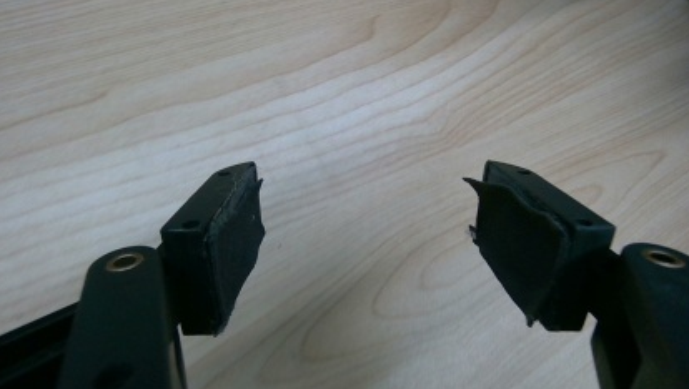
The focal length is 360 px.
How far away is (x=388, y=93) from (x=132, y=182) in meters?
0.117

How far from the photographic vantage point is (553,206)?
7.6cm

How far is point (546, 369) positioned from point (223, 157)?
15.0 cm

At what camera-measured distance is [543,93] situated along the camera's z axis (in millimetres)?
189

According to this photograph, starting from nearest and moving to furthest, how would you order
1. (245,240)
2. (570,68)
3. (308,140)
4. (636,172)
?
(245,240) < (308,140) < (636,172) < (570,68)

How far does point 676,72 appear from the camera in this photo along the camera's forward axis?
21.2cm

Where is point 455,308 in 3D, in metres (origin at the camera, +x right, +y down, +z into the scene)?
(0.042, 0.044, 0.138)

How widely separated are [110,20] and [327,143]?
116 mm

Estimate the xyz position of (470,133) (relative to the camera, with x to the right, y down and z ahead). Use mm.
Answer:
(60, -29, 171)

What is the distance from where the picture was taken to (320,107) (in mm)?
165

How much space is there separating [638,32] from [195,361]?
297 millimetres

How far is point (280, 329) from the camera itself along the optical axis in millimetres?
126

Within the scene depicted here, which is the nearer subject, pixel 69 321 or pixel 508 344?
pixel 69 321

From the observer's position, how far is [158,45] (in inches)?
6.48

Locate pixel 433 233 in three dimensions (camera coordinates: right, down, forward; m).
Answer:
(0.037, 0.016, 0.148)

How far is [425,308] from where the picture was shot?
136mm

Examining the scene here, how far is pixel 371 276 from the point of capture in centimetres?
13.8

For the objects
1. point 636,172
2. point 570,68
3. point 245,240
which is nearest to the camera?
point 245,240

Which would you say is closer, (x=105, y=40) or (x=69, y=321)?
(x=69, y=321)

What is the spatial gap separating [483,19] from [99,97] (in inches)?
7.83

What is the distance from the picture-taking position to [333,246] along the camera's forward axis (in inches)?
5.51

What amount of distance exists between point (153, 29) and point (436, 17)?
14.5 centimetres

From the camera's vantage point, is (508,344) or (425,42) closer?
(508,344)
